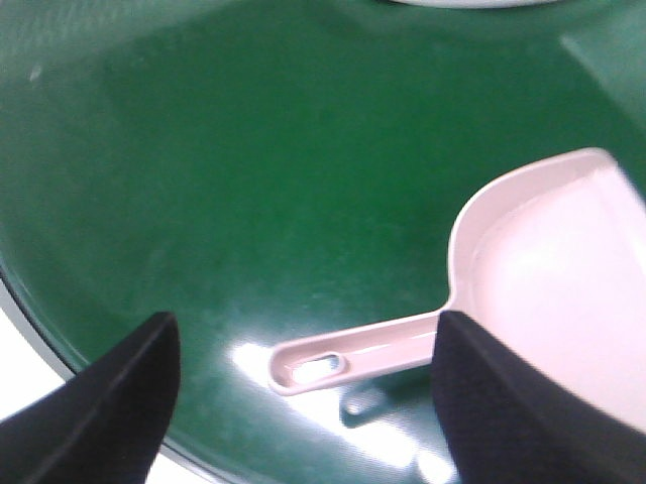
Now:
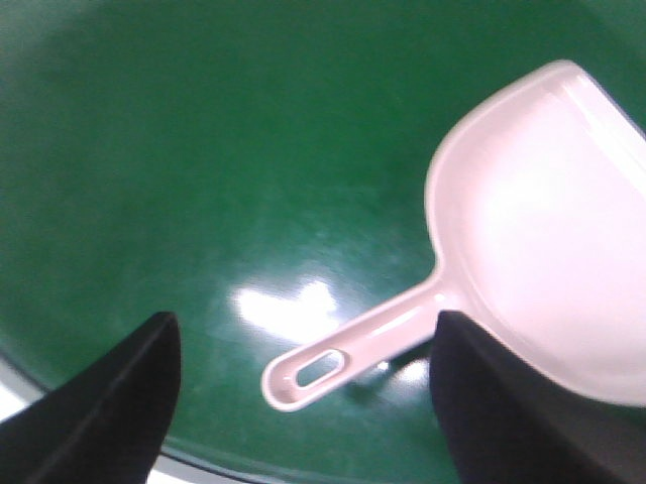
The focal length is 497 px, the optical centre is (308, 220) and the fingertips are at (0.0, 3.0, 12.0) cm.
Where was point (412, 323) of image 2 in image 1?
[416, 345]
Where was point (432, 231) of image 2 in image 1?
[450, 265]
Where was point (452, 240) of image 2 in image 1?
[467, 280]
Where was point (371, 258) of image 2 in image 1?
[386, 290]
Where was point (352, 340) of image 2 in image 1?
[355, 349]
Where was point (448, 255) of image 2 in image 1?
[461, 292]
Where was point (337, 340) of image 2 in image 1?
[341, 345]
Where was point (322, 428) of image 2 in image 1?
[305, 441]
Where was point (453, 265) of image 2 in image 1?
[465, 301]
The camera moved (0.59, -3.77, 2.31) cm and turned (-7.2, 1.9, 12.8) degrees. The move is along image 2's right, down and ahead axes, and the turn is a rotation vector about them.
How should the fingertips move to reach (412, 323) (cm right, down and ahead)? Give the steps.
In image 1: (416, 345)
Lens distortion: small
With the camera's turn undone = (416, 345) rotated by (7.2, -1.9, -12.8) degrees = (414, 256)
Shift in y = 256 - 323 = -67 px
Pixels from centre = 256 - 220 = 36 px
Depth = (focal length · move down - pixels from centre · move ahead) / shift = (497 · (-3.77) - 36 · 2.31) / (-67) = (-1873.69 - 83.16) / (-67) = -1956.85 / (-67) = 29.2 cm
Right of the camera = (x - centre x) · depth / focal length = (412 - 308) · 29.2 / 497 = 6.1 cm
Down from the camera = (y - centre y) · depth / focal length = (323 - 220) · 29.2 / 497 = 6.1 cm
From the fingertips = (right, down, depth) - fingertips = (6.1, 6.1, 29.2) - (0.0, 3.0, 12.0) = (6.1, 3.1, 17.2) cm
Is that point where the fingertips would close? no
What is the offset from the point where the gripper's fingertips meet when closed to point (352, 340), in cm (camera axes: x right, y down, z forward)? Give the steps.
In image 1: (355, 349)
Lens distortion: small
With the camera's turn undone = (355, 349) rotated by (7.2, -1.9, -12.8) degrees = (357, 273)
Shift in y = 273 - 340 = -67 px
Pixels from centre = 273 - 220 = 53 px
Depth = (focal length · move down - pixels from centre · move ahead) / shift = (497 · (-3.77) - 53 · 2.31) / (-67) = (-1873.69 - 122.43) / (-67) = -1996.12 / (-67) = 29.8 cm
Right of the camera = (x - centre x) · depth / focal length = (352 - 308) · 29.8 / 497 = 2.6 cm
Down from the camera = (y - centre y) · depth / focal length = (340 - 220) · 29.8 / 497 = 7.2 cm
From the fingertips = (right, down, depth) - fingertips = (2.6, 7.2, 29.8) - (0.0, 3.0, 12.0) = (2.6, 4.2, 17.8) cm
Is that point where the fingertips would close? no
